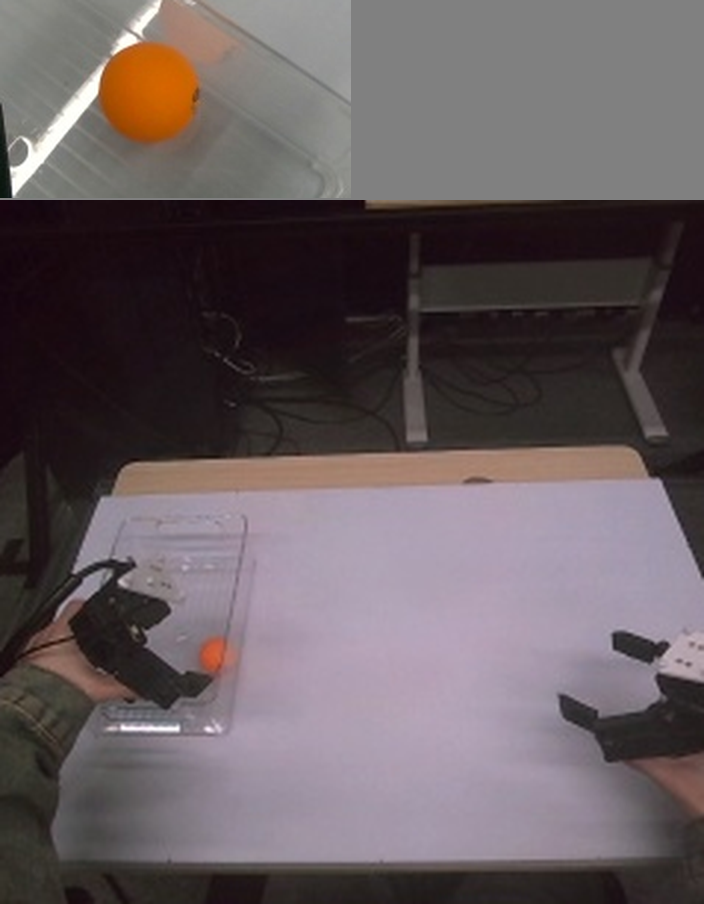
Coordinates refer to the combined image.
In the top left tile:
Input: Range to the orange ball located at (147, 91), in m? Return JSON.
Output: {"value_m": 0.164}
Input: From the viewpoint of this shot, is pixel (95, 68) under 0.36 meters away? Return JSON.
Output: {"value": true}
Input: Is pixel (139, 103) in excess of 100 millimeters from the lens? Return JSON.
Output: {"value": true}
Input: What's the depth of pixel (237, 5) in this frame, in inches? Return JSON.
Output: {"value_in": 8.4}
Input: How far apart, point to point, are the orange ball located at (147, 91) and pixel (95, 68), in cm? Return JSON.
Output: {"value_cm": 5.6}
